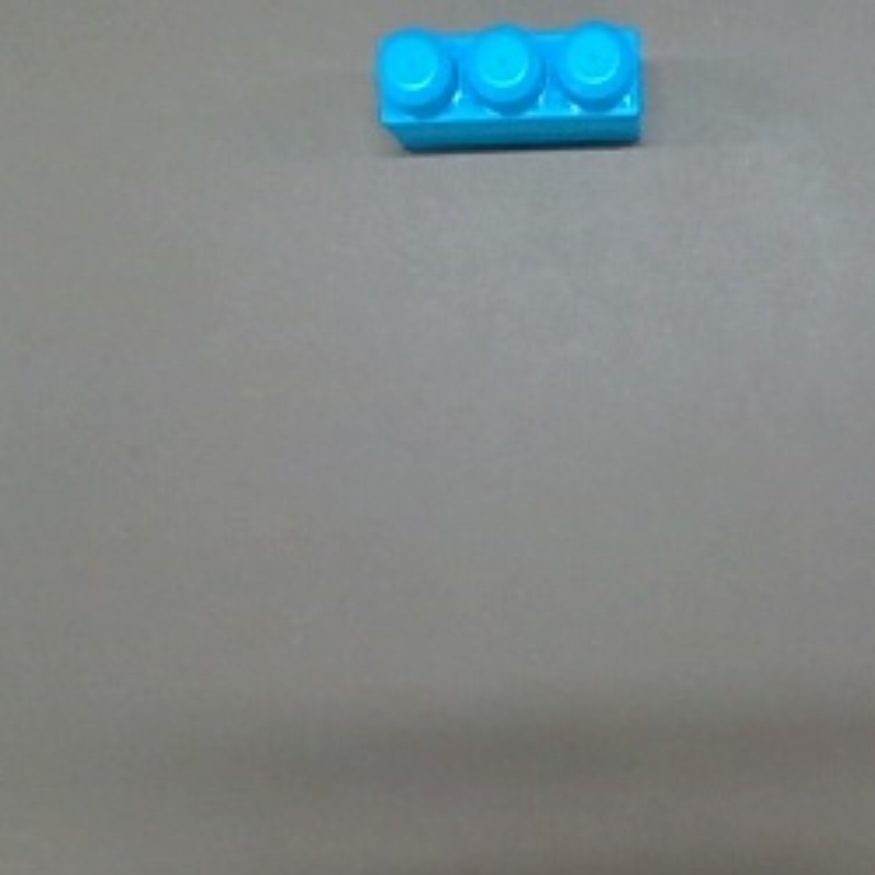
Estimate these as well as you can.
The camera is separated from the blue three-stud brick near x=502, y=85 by 18.5 in.
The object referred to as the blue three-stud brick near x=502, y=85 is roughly 3.6 in long.
